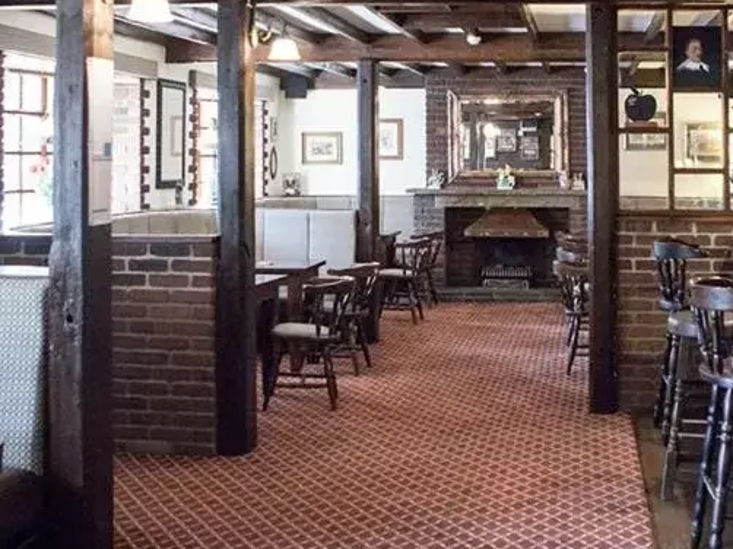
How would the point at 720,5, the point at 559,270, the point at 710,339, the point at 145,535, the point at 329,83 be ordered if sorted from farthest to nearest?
1. the point at 329,83
2. the point at 559,270
3. the point at 720,5
4. the point at 145,535
5. the point at 710,339

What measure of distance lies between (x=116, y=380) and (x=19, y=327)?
1.62 metres

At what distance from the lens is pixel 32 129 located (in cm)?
674

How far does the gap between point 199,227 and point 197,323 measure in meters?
3.01

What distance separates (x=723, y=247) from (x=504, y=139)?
18.2ft

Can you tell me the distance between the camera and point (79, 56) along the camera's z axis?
3.22 m

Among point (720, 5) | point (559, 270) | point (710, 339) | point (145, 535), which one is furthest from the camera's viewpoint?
point (559, 270)

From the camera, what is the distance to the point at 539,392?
5.60 meters

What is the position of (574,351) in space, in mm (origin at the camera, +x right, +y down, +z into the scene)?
(1440, 523, 6090)

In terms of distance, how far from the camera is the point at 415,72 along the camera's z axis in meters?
10.3

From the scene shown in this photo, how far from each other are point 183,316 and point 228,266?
334 mm

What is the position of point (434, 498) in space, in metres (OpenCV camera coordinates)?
(0.30, 0.94, 3.91)

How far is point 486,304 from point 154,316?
513 cm

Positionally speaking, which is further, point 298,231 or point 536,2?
point 298,231

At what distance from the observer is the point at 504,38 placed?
25.0ft

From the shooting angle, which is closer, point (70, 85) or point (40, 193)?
point (70, 85)

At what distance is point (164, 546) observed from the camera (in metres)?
3.62

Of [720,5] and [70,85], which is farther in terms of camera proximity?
[720,5]

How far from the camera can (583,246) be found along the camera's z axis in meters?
6.36

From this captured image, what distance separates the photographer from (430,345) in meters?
7.20

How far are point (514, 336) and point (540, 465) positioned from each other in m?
3.26

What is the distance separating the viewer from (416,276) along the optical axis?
8839 mm

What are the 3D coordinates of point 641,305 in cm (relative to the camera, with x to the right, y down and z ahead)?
(158, 18, 501)
